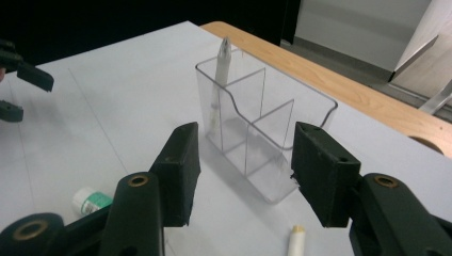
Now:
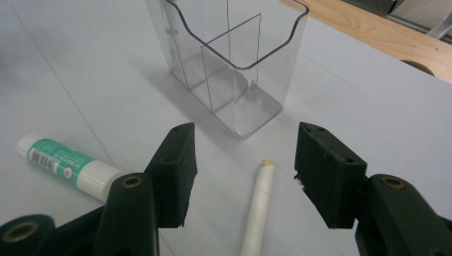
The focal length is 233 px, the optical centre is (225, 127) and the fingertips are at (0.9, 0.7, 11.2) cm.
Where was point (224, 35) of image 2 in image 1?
[264, 118]
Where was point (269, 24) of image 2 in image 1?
[301, 106]
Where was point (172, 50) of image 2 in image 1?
[213, 120]
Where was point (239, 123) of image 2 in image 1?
[269, 188]
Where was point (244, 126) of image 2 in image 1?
[274, 192]
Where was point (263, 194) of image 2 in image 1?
out of view
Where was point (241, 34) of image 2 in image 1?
[277, 115]
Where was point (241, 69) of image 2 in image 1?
[284, 150]
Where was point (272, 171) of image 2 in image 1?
[303, 238]
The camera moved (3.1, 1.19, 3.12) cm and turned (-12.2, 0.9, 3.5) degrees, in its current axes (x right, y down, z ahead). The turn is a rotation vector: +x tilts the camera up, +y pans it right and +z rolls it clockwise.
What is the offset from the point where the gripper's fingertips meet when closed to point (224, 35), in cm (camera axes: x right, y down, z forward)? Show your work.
Match in image 1: (264, 118)
Lens distortion: small
Without the rotation = (264, 118) rotated by (12.2, -0.9, -3.5) degrees = (259, 65)
Parallax in x = 259 - 224 = 35 px
Pixels from centre = 259 - 225 = 34 px
Depth = (focal length * move right - pixels from centre * move ahead) / parallax = (233 * 3.1 - 34 * 3.12) / 35 = (722.3 - 106.08) / 35 = 616.22 / 35 = 17.6 cm
Right of the camera = (x - centre x) * depth / focal length = (224 - 225) * 17.6 / 233 = -0.1 cm
Down from the camera = (y - centre y) * depth / focal length = (35 - 127) * 17.6 / 233 = -6.9 cm
From the fingertips = (right, down, depth) - fingertips = (-0.1, -6.9, 17.6) - (0.9, 0.7, 11.2) = (-1.0, -7.6, 6.4) cm
Between the fingers? no
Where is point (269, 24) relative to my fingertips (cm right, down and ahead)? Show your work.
Match in image 1: (301, 106)
Lens distortion: small
Without the rotation = (301, 106) rotated by (12.2, -0.9, -3.5) degrees = (297, 50)
Parallax in x = 297 - 269 = 28 px
Pixels from centre = 297 - 225 = 72 px
Depth = (focal length * move right - pixels from centre * move ahead) / parallax = (233 * 3.1 - 72 * 3.12) / 28 = (722.3 - 224.64) / 28 = 497.66 / 28 = 17.8 cm
Right of the camera = (x - centre x) * depth / focal length = (269 - 225) * 17.8 / 233 = 3.4 cm
Down from the camera = (y - centre y) * depth / focal length = (24 - 127) * 17.8 / 233 = -7.9 cm
From the fingertips = (right, down, depth) - fingertips = (3.4, -7.9, 17.8) - (0.9, 0.7, 11.2) = (2.5, -8.6, 6.6) cm
Between the fingers? no
